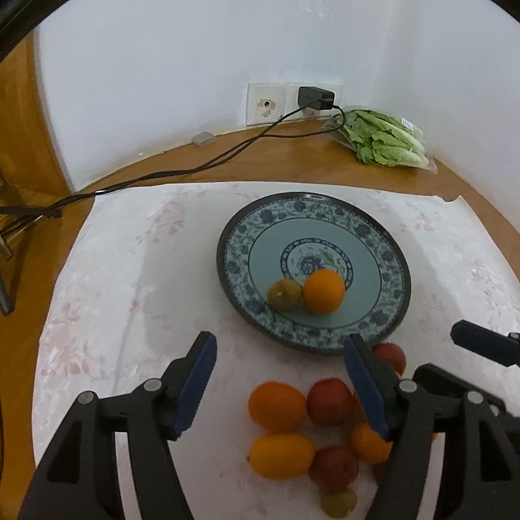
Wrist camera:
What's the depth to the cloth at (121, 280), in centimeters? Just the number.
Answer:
18.7
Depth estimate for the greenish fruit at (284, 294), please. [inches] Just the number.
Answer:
6.8
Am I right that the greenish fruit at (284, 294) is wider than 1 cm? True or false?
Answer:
true
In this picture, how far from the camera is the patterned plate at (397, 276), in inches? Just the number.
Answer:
8.4
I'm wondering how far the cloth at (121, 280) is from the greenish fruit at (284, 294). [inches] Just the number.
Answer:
5.7
